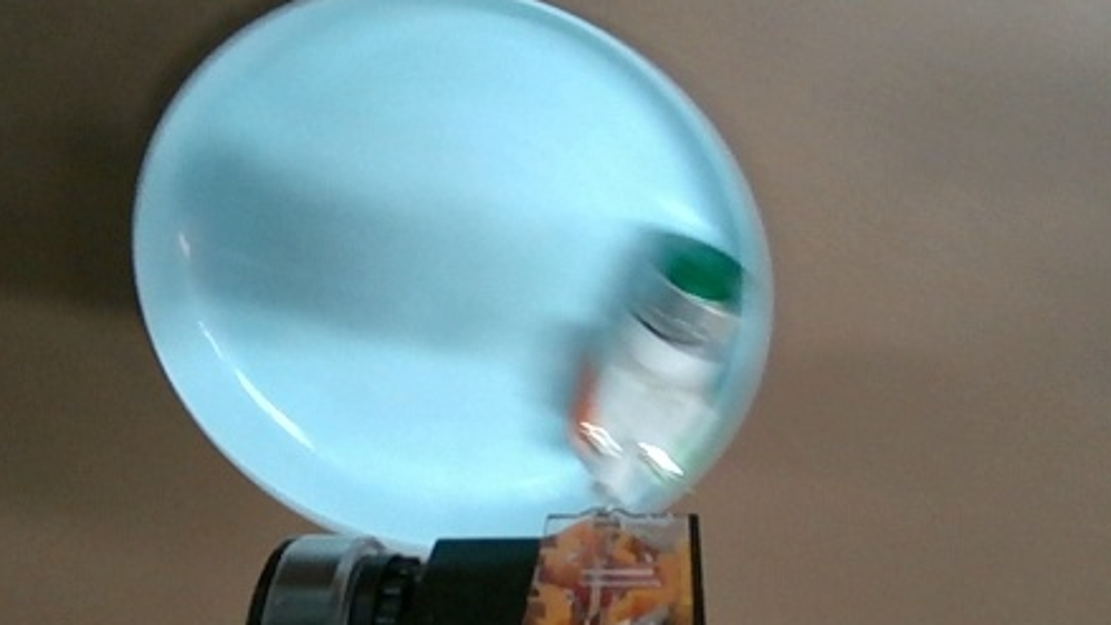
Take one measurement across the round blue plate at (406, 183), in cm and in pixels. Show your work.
True size: about 18.2 cm
Edge pixels: (170, 376), (714, 135)
Apparent size = sqrt((714 - 170)^2 + (376 - 135)^2) = 595 px
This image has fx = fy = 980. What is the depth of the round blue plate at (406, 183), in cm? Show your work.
Distance from the camera = focal length * true size / apparent size = 980 * 18.2 / 595 = 30.0 cm
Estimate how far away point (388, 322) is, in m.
0.309
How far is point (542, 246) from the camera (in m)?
0.294
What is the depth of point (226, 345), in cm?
31.4
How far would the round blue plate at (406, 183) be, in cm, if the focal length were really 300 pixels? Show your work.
Distance from the camera = focal length * true size / apparent size = 300 * 18.2 / 595 = 9.2 cm
